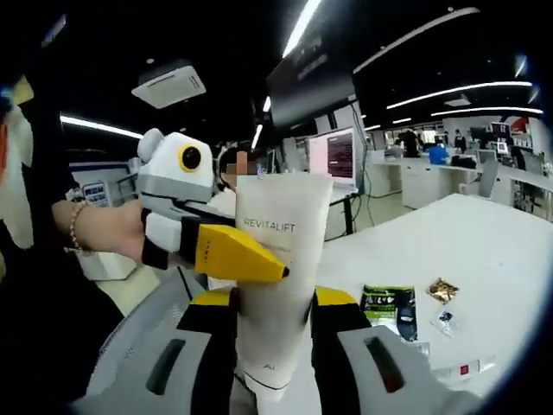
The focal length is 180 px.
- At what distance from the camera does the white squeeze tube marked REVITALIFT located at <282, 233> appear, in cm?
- 8.9 centimeters
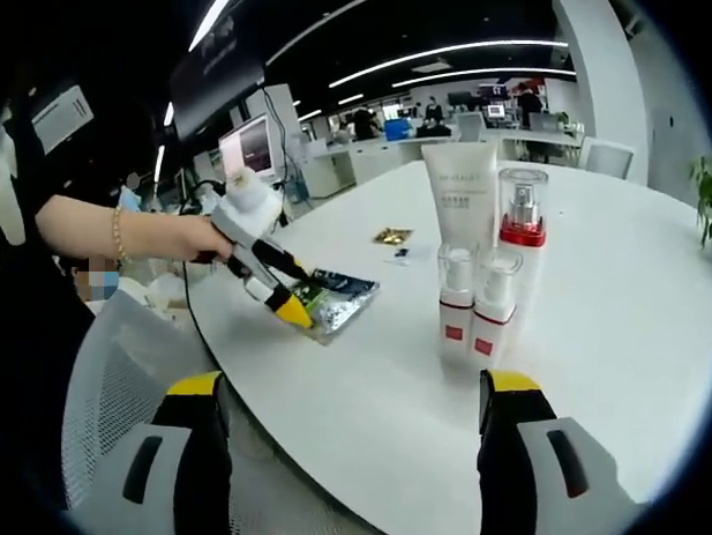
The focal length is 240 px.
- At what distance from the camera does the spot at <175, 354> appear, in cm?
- 25.1 centimeters
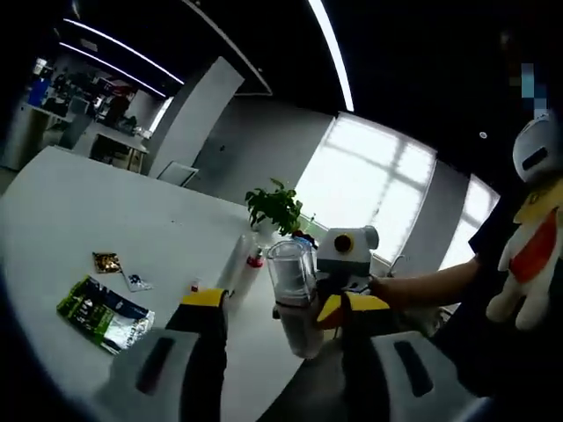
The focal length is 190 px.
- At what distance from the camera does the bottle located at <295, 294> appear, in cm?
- 12.0 centimeters
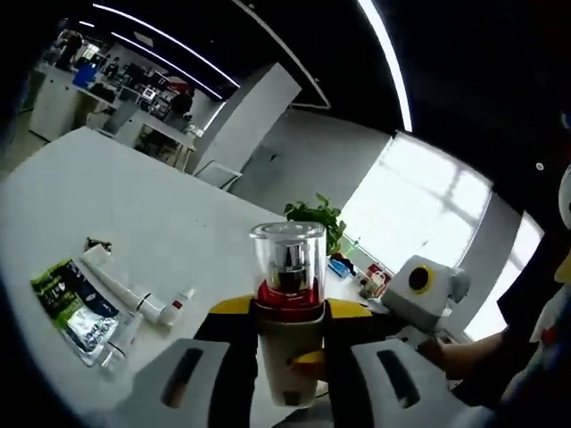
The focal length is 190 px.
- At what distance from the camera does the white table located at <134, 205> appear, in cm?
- 41.9 centimeters
